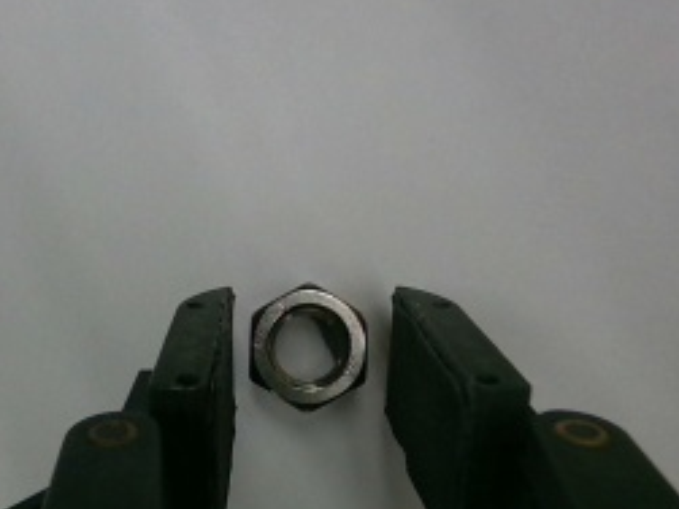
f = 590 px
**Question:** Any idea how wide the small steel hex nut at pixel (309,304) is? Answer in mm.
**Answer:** 23 millimetres.

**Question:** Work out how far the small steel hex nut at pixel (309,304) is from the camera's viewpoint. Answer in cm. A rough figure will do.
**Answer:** 11 centimetres.

